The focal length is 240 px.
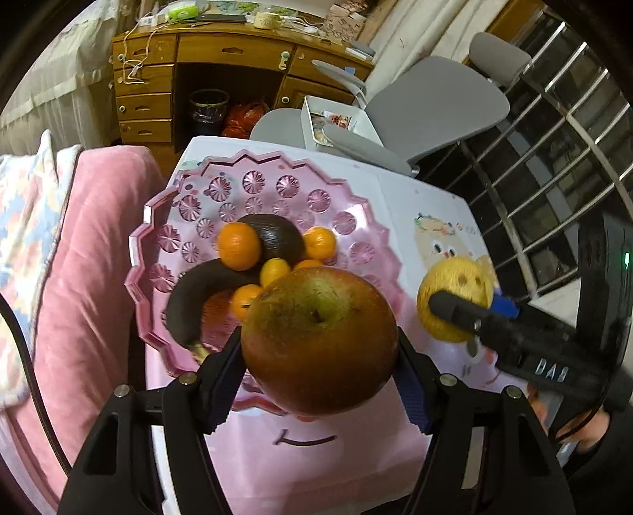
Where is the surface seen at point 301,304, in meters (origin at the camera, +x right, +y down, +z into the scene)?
(-0.005, 0.012, 0.086)

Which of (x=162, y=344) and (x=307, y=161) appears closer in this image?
(x=162, y=344)

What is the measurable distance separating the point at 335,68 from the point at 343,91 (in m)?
0.204

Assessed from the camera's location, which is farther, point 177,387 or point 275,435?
point 275,435

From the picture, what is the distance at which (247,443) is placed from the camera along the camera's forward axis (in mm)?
196

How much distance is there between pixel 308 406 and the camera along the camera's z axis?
8.1 cm

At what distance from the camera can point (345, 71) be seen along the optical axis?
0.783m

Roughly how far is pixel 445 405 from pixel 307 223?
26.9 cm

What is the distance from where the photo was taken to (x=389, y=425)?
25.2cm

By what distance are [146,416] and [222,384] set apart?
0.114 feet

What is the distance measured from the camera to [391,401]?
26.7cm

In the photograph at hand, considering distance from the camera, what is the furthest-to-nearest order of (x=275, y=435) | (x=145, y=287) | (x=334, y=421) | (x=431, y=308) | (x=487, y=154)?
1. (x=487, y=154)
2. (x=334, y=421)
3. (x=275, y=435)
4. (x=145, y=287)
5. (x=431, y=308)

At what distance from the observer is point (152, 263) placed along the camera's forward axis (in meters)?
0.188

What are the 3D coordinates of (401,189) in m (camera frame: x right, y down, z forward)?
(0.175, -0.162, 0.459)

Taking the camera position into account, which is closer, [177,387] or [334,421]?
[177,387]

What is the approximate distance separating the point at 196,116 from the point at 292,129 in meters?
0.742

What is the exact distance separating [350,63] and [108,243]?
1.066 meters

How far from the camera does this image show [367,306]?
0.086m

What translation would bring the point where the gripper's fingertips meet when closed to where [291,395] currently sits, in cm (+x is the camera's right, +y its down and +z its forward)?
(-0.8, 1.1, -5.1)

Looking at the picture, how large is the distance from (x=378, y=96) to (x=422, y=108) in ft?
0.838

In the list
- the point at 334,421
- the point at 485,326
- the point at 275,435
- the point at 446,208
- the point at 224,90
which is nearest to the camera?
the point at 485,326

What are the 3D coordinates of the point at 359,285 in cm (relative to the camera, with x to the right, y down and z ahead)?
(1.7, 0.6, 9.2)

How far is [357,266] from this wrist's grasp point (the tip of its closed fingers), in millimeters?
170

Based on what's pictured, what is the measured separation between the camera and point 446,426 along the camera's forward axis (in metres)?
0.053

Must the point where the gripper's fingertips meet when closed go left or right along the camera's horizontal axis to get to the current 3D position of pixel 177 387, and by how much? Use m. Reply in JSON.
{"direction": "left", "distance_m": 0.048}

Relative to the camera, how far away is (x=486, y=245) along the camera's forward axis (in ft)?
2.029

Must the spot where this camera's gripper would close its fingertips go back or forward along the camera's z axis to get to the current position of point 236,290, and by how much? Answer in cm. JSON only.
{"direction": "forward", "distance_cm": 10.4}
